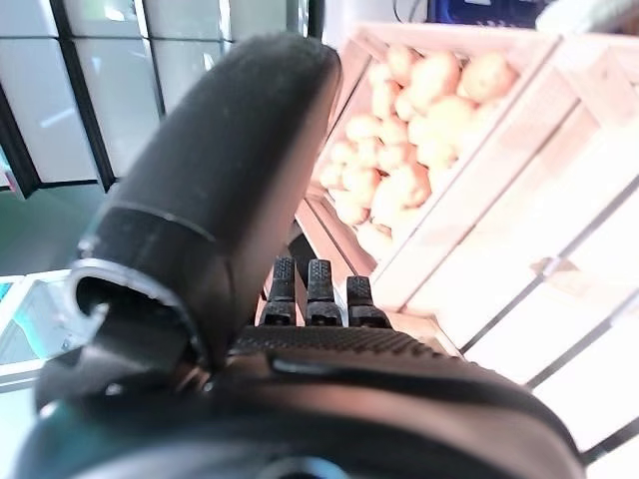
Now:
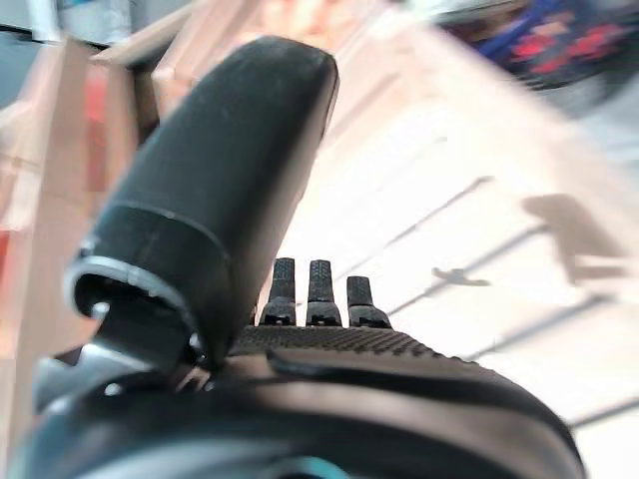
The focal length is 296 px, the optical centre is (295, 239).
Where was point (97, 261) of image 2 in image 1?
on the gripper
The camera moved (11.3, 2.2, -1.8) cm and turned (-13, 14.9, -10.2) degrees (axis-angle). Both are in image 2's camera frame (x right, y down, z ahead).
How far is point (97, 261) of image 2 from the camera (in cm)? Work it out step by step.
Same point in image 1: it moves with the camera, so can't triangulate
Depth: about 4.7 cm
